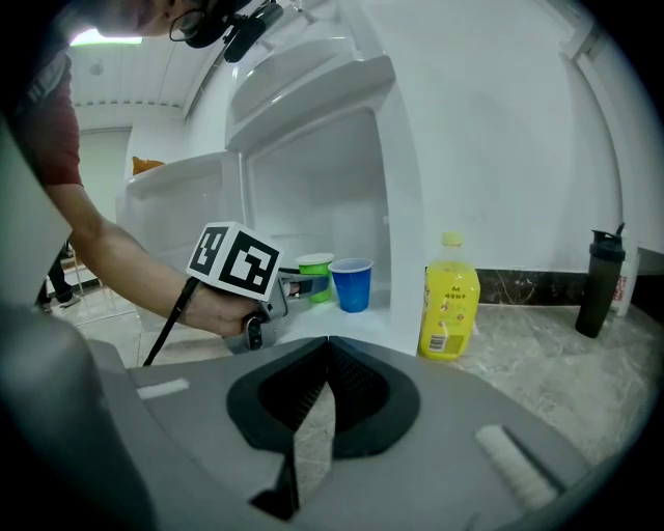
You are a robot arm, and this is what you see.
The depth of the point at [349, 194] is 34.2 centimetres.
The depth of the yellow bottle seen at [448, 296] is 19.2 centimetres.
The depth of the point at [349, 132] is 20.7 centimetres.
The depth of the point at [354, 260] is 29.8 centimetres.
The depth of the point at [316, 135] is 21.3 centimetres.
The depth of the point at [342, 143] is 24.0 centimetres.
